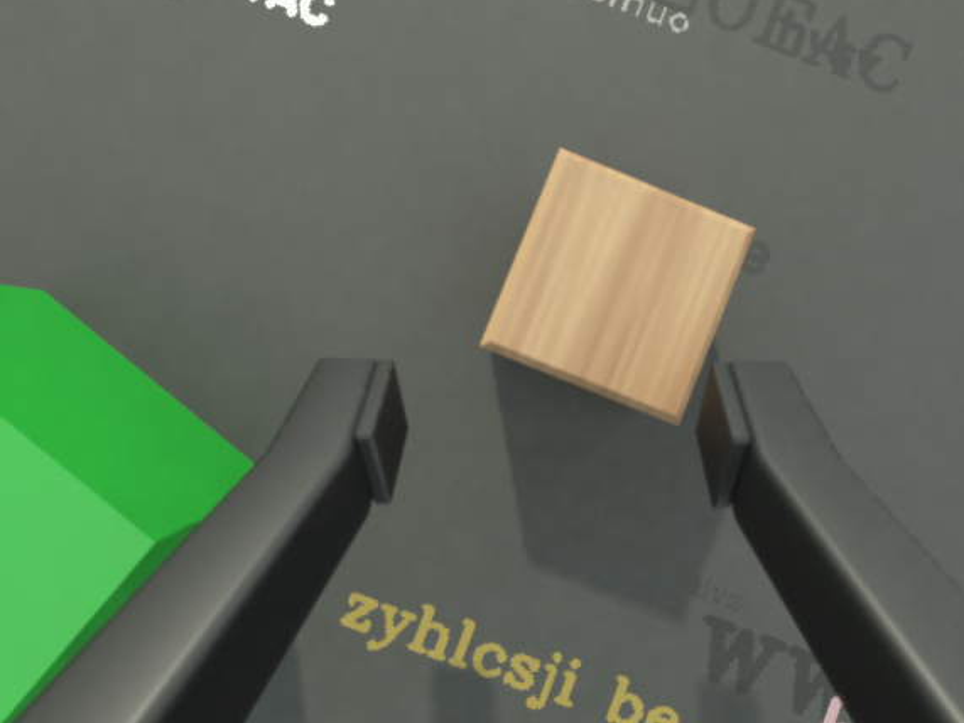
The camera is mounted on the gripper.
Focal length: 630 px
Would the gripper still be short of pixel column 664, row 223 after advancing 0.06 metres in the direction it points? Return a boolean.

false

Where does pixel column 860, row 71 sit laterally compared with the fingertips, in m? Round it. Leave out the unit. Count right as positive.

0.07

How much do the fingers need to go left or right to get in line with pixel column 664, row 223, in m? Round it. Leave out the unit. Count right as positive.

0.02

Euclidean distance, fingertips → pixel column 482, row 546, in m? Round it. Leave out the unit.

0.07

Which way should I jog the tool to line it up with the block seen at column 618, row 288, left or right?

right

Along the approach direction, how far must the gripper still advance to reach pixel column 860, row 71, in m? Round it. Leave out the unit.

0.09

